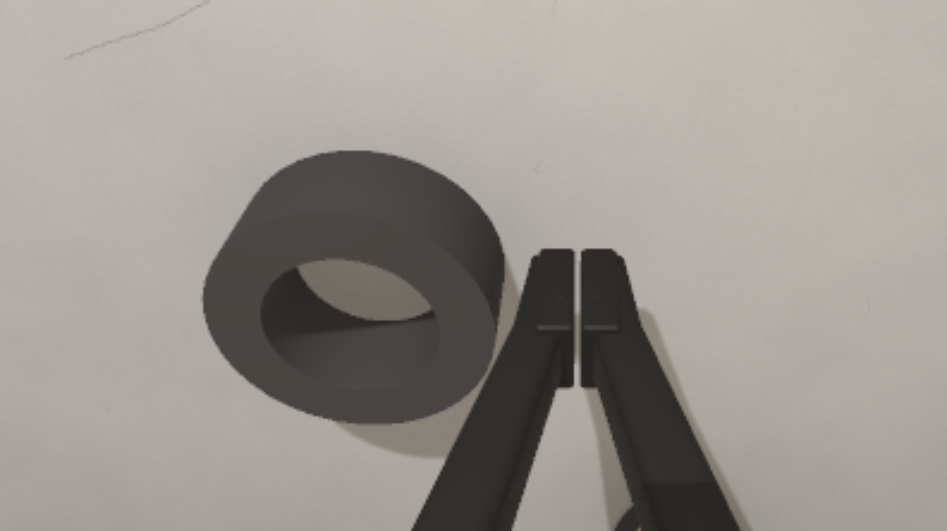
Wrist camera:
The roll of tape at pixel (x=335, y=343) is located 5.5 cm from the end effector's fingertips.
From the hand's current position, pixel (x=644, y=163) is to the right.
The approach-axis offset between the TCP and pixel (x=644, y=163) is 1.6 cm.
